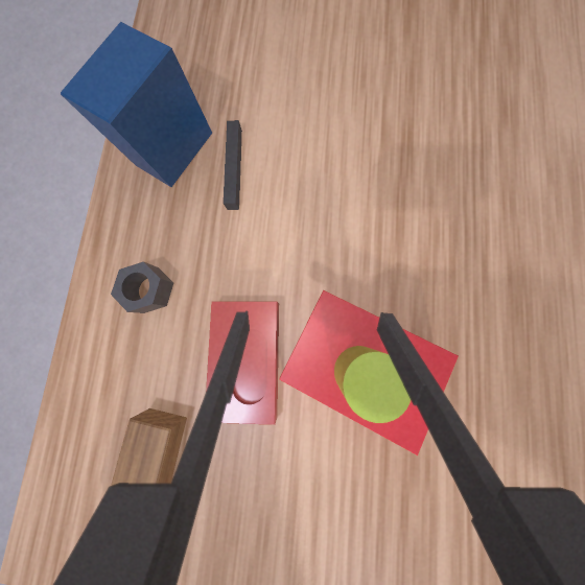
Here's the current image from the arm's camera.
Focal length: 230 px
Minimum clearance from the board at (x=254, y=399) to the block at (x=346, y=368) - 4 mm
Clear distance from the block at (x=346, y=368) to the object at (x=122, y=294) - 121 mm
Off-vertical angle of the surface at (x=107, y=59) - 90 deg
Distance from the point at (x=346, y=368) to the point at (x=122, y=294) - 189 mm
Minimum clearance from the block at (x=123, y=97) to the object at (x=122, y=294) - 81 mm
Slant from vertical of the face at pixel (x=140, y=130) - 0 deg
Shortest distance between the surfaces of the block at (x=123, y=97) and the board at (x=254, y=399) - 126 mm
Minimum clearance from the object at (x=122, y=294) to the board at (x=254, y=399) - 46 mm
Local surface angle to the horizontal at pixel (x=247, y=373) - 0 deg
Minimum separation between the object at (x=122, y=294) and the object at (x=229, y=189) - 85 mm
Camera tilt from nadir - 9 deg
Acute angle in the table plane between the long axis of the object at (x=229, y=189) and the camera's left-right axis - 90 deg
